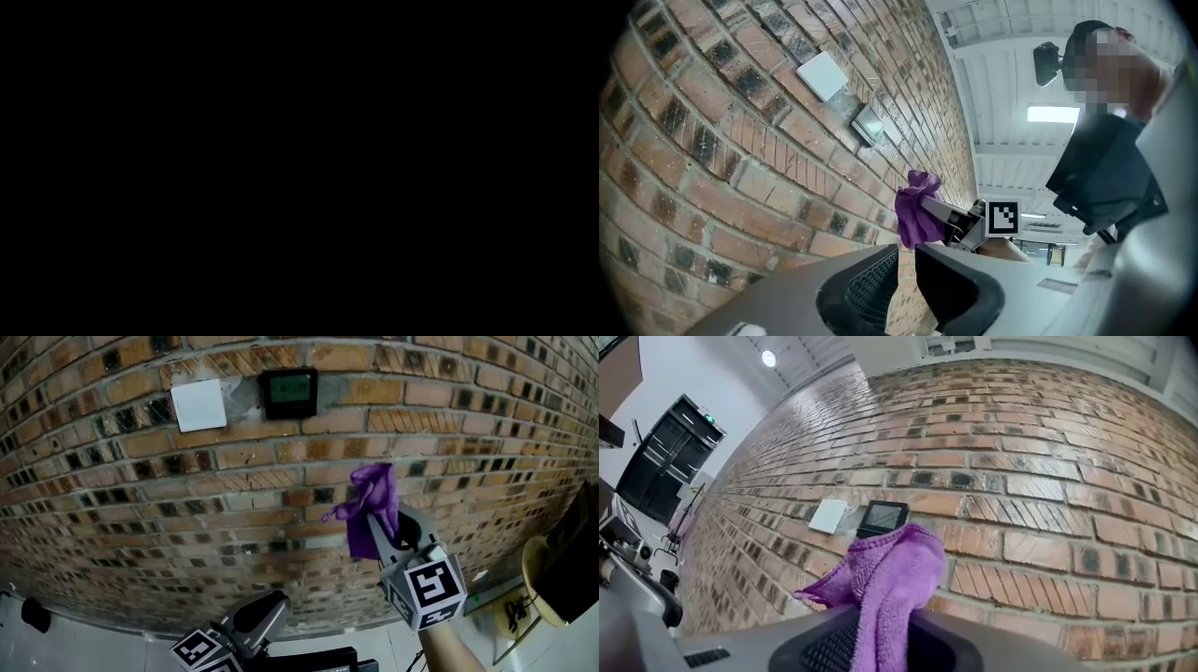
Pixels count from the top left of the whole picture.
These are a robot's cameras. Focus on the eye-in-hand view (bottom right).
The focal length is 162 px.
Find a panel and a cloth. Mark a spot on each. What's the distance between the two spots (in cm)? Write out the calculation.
Panel: at (884, 517), depth ≈ 31.6 cm
Cloth: at (884, 586), depth ≈ 9.1 cm
Difference across the image ≈ 5.1 cm
Depth difference = 31.6 - 9.1 = 22.5 cm
Distance = √(difference across the image² + depth difference²) = √(5.1² + 22.5²) = 23.1 cm
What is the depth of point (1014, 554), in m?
0.20
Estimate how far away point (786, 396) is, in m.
3.90
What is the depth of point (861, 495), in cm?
38.9
